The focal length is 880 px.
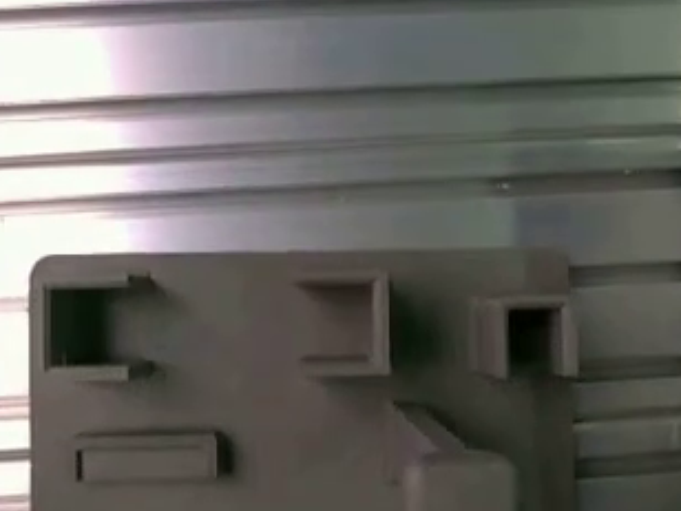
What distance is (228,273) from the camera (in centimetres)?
35.0

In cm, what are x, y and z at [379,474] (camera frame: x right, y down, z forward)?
(1.6, 8.7, 34.9)

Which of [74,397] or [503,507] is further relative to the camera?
[74,397]

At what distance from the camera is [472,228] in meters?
0.362

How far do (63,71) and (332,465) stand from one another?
0.635 feet

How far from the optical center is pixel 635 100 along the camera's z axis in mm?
368

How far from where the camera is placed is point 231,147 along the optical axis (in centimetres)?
36.1

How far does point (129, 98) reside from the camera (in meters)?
0.361

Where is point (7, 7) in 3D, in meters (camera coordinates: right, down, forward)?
(-0.136, -0.102, 0.361)

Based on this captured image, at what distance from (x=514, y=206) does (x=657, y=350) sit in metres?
0.085

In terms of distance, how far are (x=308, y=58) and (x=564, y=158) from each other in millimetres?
114

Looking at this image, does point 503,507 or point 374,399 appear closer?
point 503,507

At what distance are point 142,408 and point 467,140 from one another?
17.1cm

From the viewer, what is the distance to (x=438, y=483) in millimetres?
214

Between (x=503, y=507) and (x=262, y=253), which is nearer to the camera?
(x=503, y=507)

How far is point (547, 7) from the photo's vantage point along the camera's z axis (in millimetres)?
368

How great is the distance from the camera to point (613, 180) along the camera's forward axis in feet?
1.200

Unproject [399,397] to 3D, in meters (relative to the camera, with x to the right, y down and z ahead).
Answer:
(0.024, 0.057, 0.352)

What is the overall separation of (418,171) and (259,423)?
121 mm

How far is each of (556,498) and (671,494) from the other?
5.1cm

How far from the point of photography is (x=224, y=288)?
0.350m
